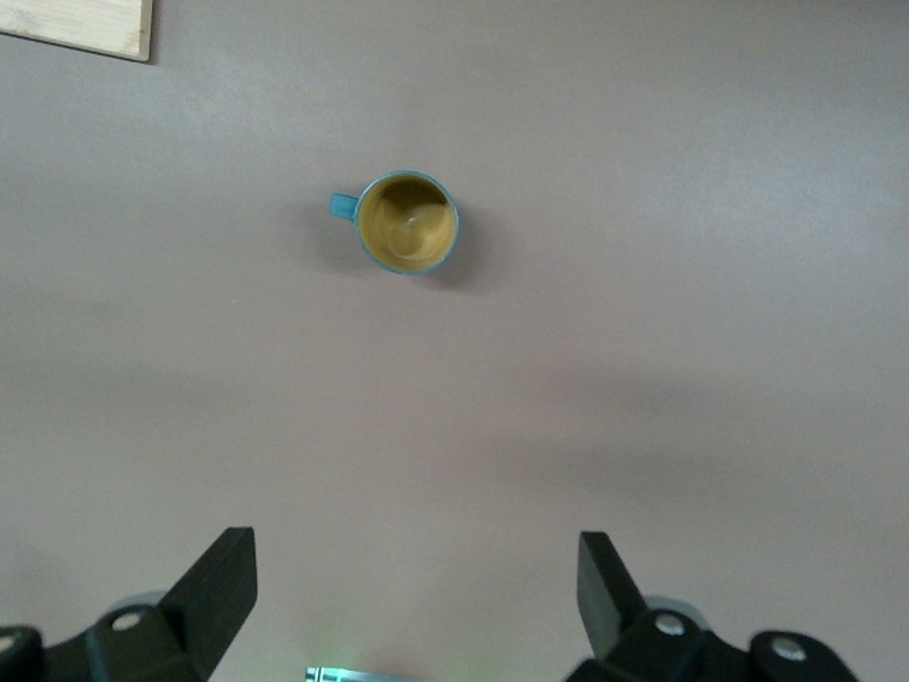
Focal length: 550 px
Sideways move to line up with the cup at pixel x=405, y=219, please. Left: 3.6 cm.
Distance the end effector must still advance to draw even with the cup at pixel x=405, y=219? 37.8 cm.
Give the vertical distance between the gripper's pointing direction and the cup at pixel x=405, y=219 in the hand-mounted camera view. Up: 13.5 cm.
